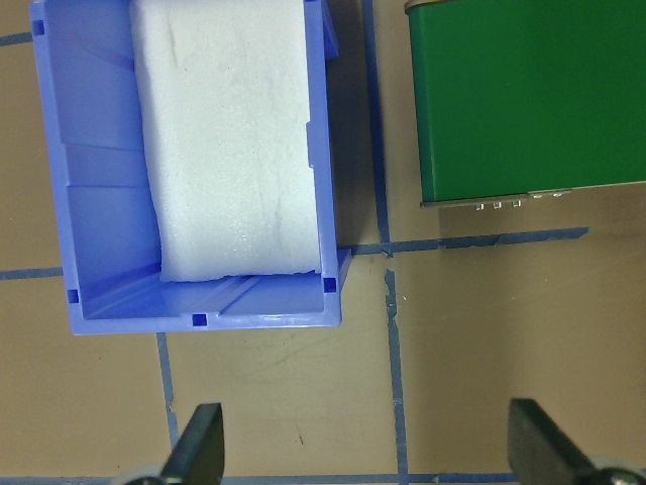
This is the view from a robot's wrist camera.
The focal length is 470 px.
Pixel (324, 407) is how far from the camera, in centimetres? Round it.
Approximately 48 centimetres.
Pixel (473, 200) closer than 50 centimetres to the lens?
Yes.
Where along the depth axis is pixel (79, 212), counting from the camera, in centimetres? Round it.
Approximately 35 centimetres.
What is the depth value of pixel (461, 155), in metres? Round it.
Approximately 0.36 metres.
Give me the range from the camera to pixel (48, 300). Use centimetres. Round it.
Approximately 50 centimetres.
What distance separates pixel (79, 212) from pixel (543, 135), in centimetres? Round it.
Approximately 35 centimetres.
